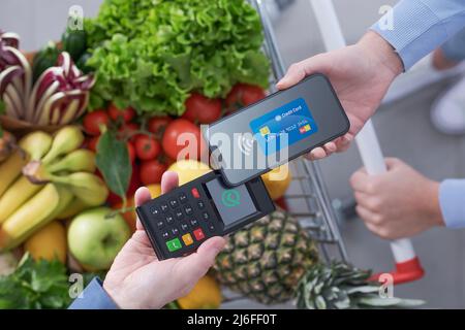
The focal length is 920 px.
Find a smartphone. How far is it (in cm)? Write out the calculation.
Location: (276, 130)
Edge pixels: (211, 161), (338, 100)
Size in pixels = √((338 − 211)² + (161 − 100)²) = 141 px
Real size ≈ 14.8 cm
Depth = focal length × real size / size in pixels = 920 × 14.8 / 141 = 96.6 cm
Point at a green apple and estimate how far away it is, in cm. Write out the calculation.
Location: (97, 237)
Edge pixels: (80, 262), (117, 213)
Size in pixels = √((117 − 80)² + (262 − 213)²) = 61 px
Real size ≈ 8.1 cm
Depth = focal length × real size / size in pixels = 920 × 8.1 / 61 = 122.2 cm
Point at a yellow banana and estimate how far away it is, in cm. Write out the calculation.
Location: (85, 187)
Edge pixels: (50, 175), (107, 196)
Size in pixels = √((107 − 50)² + (196 − 175)²) = 61 px
Real size ≈ 8.2 cm
Depth = focal length × real size / size in pixels = 920 × 8.2 / 61 = 123.7 cm
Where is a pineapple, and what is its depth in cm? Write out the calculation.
Location: (292, 270)
Edge pixels: (226, 248), (421, 303)
Size in pixels = √((421 − 226)² + (303 − 248)²) = 203 px
Real size ≈ 27.2 cm
Depth = focal length × real size / size in pixels = 920 × 27.2 / 203 = 123.3 cm
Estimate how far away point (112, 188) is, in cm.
121.8
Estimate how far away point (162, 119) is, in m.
1.295
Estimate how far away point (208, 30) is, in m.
1.213
